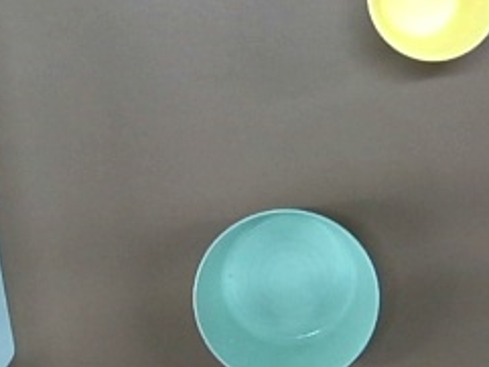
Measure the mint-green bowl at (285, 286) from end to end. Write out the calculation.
Actual size ≈ 12.0 cm
Edges: (222, 362), (350, 234)
Apparent size = √((350 - 222)² + (362 - 234)²) = 181 px
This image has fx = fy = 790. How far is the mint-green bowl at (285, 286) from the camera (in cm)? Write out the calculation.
Depth = focal length × actual size / apparent size = 790 × 12.0 / 181 = 52.4 cm
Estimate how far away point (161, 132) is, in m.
0.540
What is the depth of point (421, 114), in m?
0.538
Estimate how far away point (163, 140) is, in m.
0.540
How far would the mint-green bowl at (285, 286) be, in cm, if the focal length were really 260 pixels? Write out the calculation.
Depth = focal length × actual size / apparent size = 260 × 12.0 / 181 = 17.2 cm
